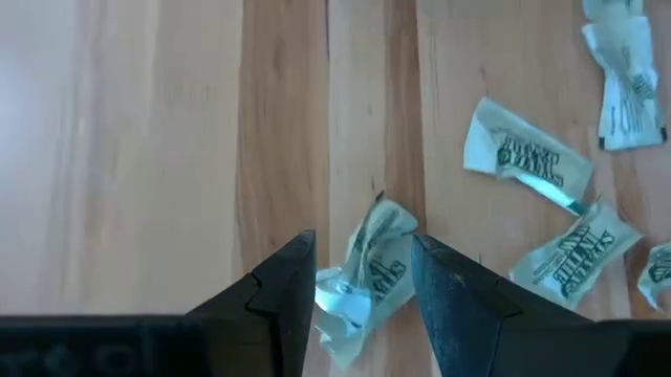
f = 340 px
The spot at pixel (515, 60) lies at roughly 16 centimeters from the camera.
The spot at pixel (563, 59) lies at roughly 16 centimeters from the camera.
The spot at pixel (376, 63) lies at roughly 16 centimeters from the camera.
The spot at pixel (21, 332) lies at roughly 3 centimeters from the camera.
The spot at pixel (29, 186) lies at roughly 16 centimeters from the camera.
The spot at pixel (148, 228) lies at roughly 15 centimeters from the camera.
